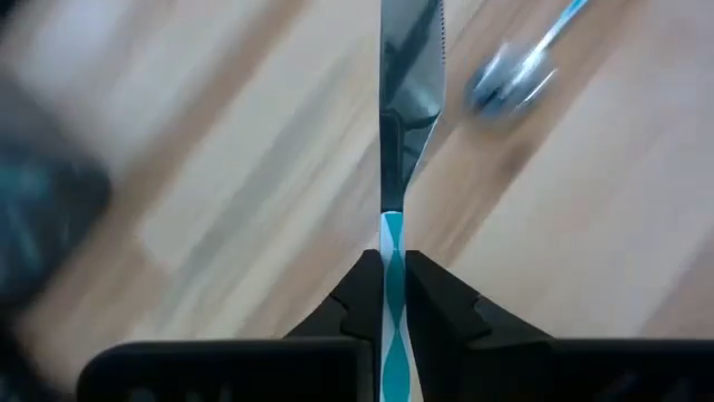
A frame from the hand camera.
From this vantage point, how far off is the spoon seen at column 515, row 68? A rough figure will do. 8 inches.
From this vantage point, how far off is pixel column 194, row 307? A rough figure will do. 9 inches.
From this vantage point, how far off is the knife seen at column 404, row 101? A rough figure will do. 4 inches.
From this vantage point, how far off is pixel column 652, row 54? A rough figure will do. 7 inches.
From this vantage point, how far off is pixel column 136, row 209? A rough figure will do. 10 inches.
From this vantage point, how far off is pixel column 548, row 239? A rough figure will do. 7 inches.
